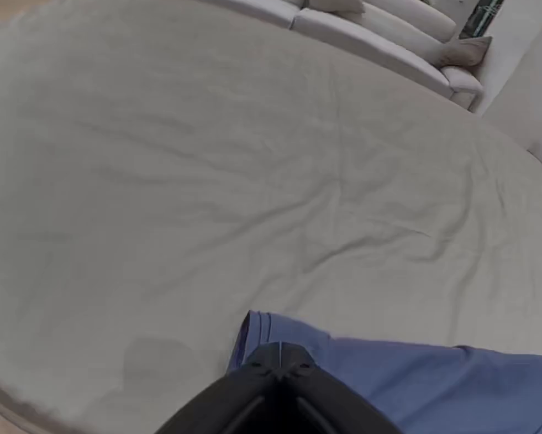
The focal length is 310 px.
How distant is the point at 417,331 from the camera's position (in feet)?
1.057

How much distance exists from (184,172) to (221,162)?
5.4 centimetres

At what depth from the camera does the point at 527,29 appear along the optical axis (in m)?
1.293

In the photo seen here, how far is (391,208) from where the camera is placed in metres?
0.448

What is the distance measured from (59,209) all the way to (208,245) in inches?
6.59

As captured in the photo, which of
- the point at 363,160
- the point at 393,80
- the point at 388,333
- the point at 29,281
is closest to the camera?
the point at 29,281

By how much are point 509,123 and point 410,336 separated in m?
2.159

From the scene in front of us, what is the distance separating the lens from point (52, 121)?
0.359 metres

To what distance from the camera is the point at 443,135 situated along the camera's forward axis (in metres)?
0.727

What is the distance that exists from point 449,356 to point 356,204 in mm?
235

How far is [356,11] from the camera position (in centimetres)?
196.8

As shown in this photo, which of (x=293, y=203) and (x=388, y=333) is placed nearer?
(x=388, y=333)

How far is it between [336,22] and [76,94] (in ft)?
6.359

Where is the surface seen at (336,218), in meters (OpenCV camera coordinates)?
(0.084, 0.002, 0.397)

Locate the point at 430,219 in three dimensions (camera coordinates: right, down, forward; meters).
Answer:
(0.255, 0.005, 0.463)

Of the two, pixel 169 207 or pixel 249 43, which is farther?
pixel 249 43

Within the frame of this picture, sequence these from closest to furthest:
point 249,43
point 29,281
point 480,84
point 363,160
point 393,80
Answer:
point 29,281 → point 363,160 → point 249,43 → point 393,80 → point 480,84

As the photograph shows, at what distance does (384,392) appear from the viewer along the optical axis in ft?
0.818

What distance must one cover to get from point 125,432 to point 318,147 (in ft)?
1.471

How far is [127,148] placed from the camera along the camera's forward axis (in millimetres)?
367

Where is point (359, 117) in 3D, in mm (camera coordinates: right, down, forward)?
(183, -206, 611)

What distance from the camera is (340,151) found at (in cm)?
49.9

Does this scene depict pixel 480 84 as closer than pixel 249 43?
No
